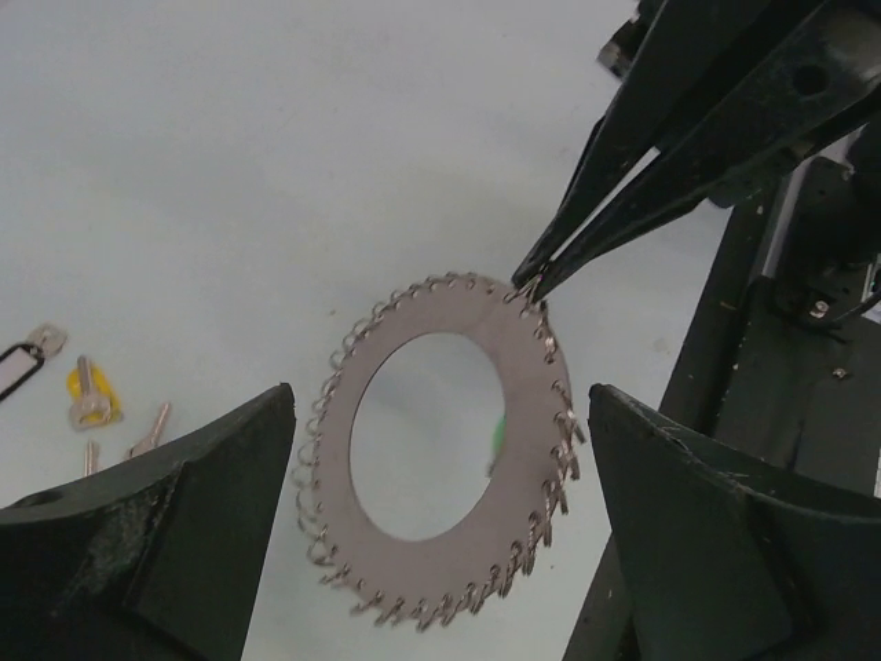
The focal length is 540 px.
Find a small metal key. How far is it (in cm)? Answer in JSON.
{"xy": [90, 412], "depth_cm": 35.4}
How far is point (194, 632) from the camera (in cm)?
9.2
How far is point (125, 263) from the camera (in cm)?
40.9
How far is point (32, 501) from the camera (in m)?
0.071
